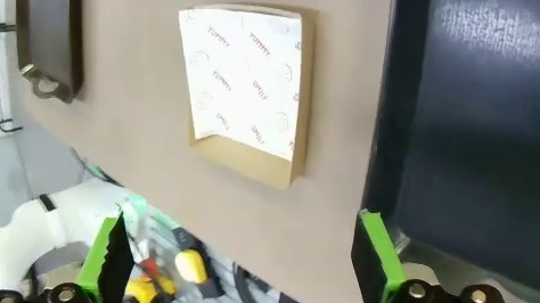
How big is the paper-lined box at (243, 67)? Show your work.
Actual size: about 15.2 cm
Edges: (238, 171), (247, 6)
Apparent size = sqrt((247 - 238)^2 + (171 - 6)^2) = 165 px
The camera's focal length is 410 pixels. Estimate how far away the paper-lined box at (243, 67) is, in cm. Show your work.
Depth = focal length * actual size / apparent size = 410 * 15.2 / 165 = 37.8 cm
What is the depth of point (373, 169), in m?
0.28
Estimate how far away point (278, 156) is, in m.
0.38
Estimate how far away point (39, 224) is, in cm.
73.8
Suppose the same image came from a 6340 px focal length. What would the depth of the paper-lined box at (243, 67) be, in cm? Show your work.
Depth = focal length * actual size / apparent size = 6340 * 15.2 / 165 = 584.0 cm
